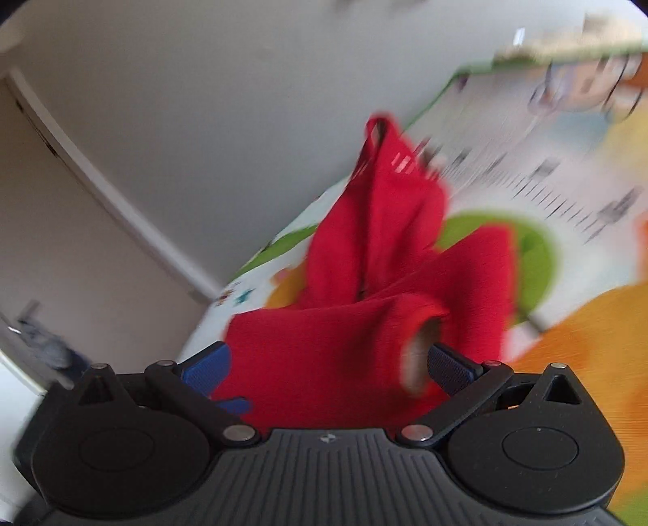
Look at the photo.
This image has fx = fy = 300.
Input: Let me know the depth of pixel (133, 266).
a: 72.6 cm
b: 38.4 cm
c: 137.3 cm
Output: c
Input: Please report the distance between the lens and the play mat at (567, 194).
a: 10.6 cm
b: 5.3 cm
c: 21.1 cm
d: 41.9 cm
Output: c
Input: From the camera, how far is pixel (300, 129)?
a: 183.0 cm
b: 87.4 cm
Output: b
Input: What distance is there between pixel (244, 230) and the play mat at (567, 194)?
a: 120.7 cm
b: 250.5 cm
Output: a
